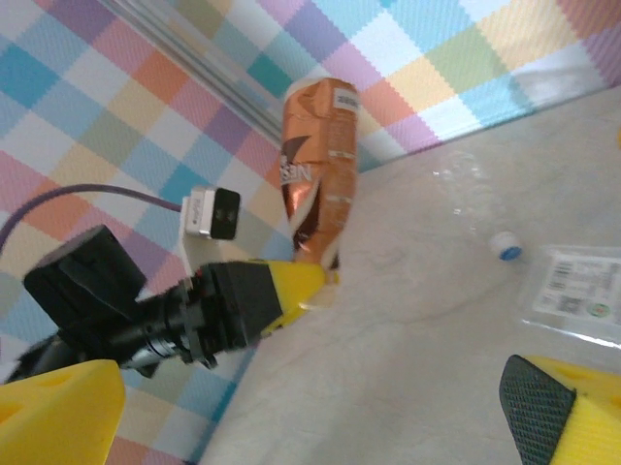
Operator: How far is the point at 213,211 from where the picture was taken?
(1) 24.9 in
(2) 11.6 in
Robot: (2) 11.6 in
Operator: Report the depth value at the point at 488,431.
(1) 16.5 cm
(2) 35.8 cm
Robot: (2) 35.8 cm
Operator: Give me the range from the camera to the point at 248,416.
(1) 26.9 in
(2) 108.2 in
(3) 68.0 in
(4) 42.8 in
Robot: (1) 26.9 in
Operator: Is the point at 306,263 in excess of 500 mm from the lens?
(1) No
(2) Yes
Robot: (1) No
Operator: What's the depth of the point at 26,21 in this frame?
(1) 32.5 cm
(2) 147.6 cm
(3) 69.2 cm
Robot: (3) 69.2 cm
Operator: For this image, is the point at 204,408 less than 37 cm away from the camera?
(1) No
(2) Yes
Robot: (1) No
